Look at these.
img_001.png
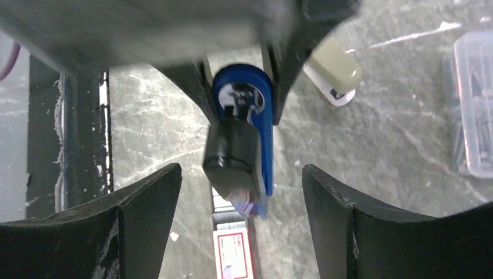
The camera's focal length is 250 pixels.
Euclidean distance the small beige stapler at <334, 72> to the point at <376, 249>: 8.0 in
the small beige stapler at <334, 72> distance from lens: 9.3 in
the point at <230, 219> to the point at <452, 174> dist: 9.1 in
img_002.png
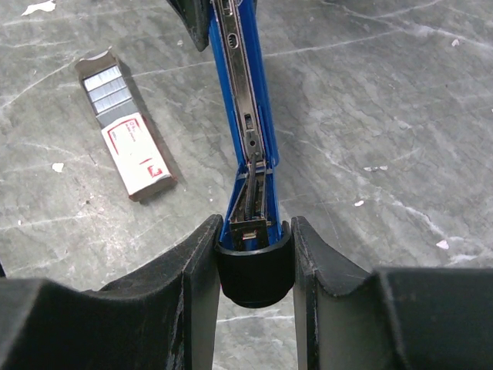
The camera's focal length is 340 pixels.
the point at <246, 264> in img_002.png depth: 4.8 in
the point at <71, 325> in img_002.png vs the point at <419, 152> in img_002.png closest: The point at <71, 325> in img_002.png
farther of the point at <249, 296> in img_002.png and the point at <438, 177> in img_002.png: The point at <438, 177> in img_002.png
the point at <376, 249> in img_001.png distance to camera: 2.4 in
